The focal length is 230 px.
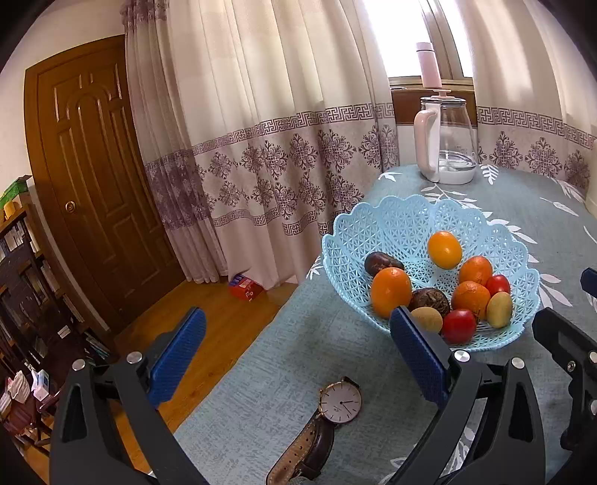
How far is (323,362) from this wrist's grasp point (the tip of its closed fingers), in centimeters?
7.3

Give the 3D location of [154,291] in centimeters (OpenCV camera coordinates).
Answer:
(-105.3, 34.7, 145.0)

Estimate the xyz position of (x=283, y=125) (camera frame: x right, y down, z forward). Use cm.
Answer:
(-4.6, -41.0, 71.4)

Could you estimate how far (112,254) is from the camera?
116.8 cm

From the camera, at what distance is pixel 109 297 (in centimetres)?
115.0

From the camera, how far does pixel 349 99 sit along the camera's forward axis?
57.5 cm

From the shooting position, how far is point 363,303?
7.30 inches

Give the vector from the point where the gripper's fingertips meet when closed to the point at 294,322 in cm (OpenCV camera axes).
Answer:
(-0.1, 4.0, 8.0)

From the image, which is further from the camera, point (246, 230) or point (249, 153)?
point (246, 230)

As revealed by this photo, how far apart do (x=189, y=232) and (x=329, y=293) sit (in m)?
1.274

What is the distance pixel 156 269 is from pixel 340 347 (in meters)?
1.652

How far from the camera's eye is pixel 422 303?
16.2cm

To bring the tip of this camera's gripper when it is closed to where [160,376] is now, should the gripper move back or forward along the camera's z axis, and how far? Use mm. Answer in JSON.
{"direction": "back", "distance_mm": 70}

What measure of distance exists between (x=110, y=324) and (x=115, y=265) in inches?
16.93

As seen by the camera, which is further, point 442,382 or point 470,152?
point 470,152

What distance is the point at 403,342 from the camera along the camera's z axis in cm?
9.2

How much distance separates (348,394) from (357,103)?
0.697 meters

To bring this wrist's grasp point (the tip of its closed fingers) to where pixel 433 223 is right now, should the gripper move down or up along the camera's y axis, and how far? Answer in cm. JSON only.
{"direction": "up", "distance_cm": 6.1}

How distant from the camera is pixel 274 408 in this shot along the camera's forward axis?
139 mm

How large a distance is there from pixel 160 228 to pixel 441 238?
1.665m

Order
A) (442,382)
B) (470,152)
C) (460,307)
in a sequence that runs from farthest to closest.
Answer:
1. (470,152)
2. (460,307)
3. (442,382)

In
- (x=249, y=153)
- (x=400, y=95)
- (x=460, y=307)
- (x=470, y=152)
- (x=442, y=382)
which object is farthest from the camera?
(x=249, y=153)

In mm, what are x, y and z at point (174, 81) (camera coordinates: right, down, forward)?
(-686, -919, 912)

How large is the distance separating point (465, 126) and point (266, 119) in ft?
2.009

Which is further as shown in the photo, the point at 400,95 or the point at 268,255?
the point at 268,255

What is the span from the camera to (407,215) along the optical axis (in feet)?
0.856

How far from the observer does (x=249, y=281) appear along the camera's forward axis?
1324 mm
